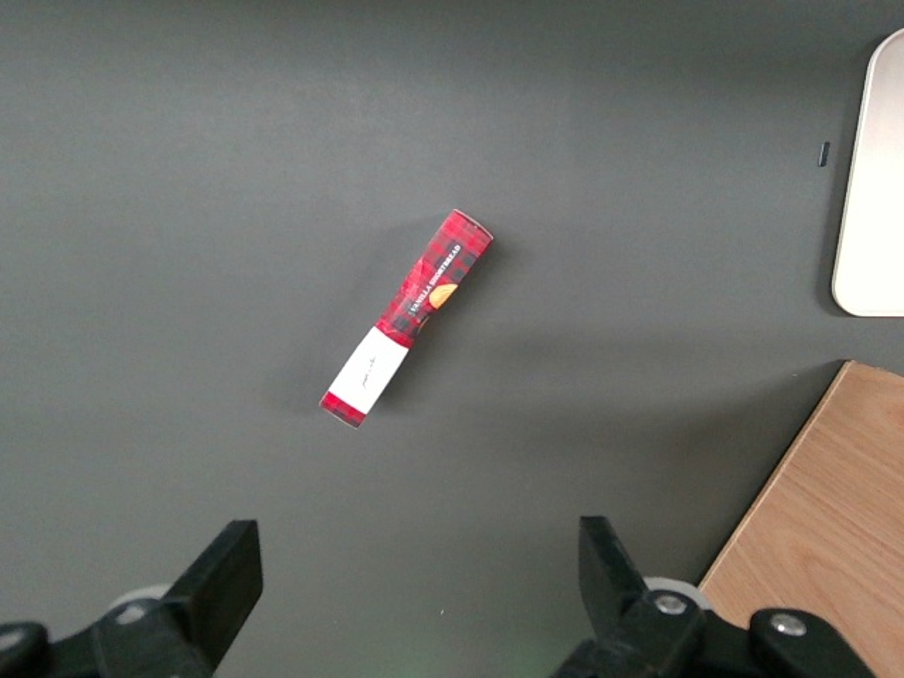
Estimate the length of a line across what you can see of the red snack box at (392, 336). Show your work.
True size ≈ 22.2 cm
Opposite edges: (336, 416), (475, 221)
Size in the image = √((475 − 336)² + (416 − 221)²) = 239 px
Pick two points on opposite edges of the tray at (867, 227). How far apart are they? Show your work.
True size ≈ 24.0 cm
Opposite edges: (867, 64), (867, 317)
Size in the image = 317 − 64 = 253 px
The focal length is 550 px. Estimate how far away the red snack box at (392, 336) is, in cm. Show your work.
Depth = focal length × true size ÷ size in the image = 550 × 22.2 ÷ 239 = 51.1 cm
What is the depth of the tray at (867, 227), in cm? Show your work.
Depth = focal length × true size ÷ size in the image = 550 × 24.0 ÷ 253 = 52.2 cm
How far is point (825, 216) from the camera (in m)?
0.538
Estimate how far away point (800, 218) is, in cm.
53.8
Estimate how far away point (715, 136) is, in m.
0.515
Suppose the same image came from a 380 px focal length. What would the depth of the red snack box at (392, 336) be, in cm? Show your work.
Depth = focal length × true size ÷ size in the image = 380 × 22.2 ÷ 239 = 35.3 cm
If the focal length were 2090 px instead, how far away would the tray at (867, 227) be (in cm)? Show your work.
Depth = focal length × true size ÷ size in the image = 2090 × 24.0 ÷ 253 = 198.3 cm
